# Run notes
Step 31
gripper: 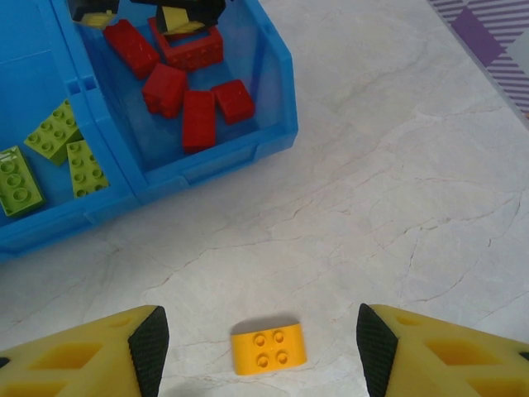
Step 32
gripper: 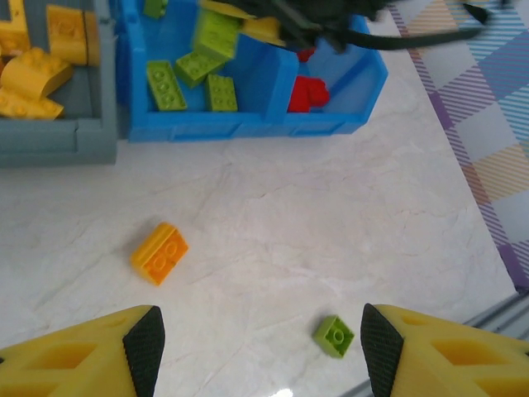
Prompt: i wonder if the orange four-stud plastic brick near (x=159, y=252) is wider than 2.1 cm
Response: Yes.

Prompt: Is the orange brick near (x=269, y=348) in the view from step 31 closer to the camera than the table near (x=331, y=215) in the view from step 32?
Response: Yes.

